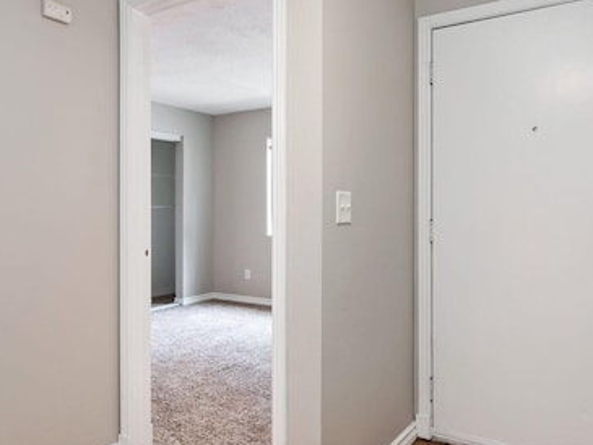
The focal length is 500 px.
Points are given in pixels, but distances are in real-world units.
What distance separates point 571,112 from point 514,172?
35cm

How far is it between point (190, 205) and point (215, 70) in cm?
232

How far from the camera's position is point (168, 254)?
24.4ft

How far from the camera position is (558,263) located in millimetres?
2469

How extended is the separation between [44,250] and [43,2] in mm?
1039

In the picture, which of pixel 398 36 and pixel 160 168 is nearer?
pixel 398 36

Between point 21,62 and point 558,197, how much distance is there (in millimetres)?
2427

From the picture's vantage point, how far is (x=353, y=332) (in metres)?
2.13

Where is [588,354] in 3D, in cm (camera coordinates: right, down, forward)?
(130, 59, 241)

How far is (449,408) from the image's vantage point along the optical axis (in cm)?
273

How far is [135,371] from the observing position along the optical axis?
2407 mm

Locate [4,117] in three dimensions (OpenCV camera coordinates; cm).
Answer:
(-115, -41, 187)

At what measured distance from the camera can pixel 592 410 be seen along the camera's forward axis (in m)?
2.41

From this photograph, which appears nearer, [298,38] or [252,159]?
[298,38]

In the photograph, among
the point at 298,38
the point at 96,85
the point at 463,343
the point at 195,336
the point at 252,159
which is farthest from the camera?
the point at 252,159

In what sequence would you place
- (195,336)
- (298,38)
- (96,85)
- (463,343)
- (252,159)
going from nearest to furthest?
(298,38) → (96,85) → (463,343) → (195,336) → (252,159)

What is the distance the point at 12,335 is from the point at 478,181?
2259mm

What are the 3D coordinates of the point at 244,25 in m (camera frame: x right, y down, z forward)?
(-0.39, -1.44, 3.64)

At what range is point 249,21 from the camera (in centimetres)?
358

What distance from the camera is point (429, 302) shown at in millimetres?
2759

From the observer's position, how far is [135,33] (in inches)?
93.0

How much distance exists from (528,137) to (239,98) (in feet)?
12.9

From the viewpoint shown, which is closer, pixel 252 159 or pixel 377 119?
pixel 377 119
